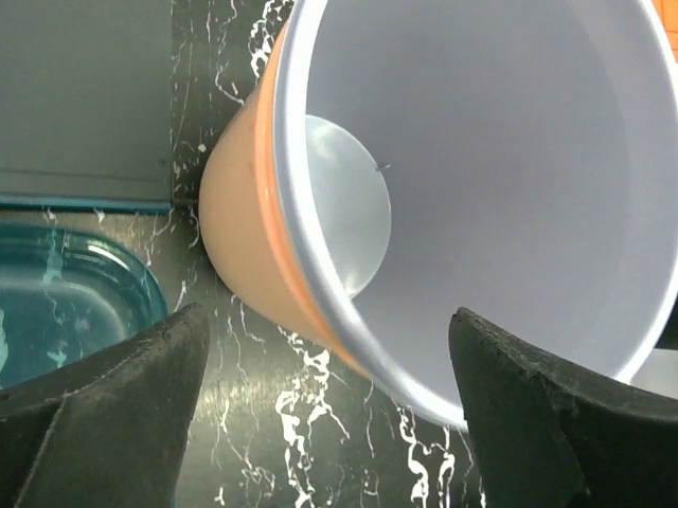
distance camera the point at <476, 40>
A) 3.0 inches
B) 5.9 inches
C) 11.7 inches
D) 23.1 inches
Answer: C
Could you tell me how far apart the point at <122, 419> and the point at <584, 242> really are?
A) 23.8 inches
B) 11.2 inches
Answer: B
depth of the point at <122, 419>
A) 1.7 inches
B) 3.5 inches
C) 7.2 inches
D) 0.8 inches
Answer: B
